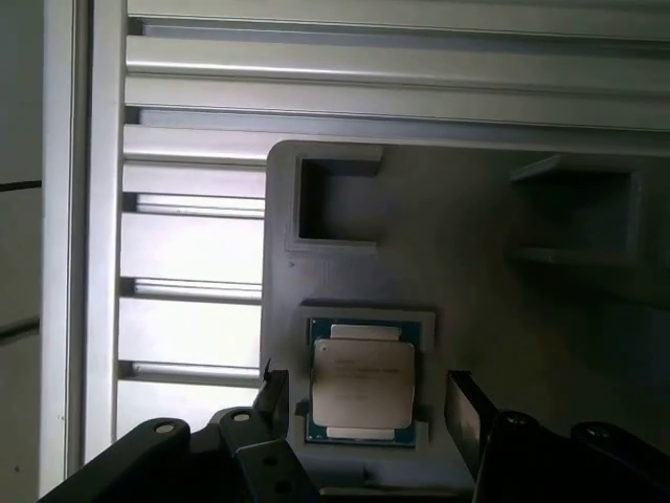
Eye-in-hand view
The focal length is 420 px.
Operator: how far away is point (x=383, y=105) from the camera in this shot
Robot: About 18.6 centimeters.
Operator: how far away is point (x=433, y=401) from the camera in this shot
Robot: About 18.6 centimeters.
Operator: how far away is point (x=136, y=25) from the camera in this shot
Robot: About 18.7 centimeters.
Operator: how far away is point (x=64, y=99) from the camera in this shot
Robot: About 18.7 centimeters.
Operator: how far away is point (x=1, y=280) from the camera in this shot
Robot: About 103.2 centimeters.
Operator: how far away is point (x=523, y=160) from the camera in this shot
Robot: About 18.0 centimeters.
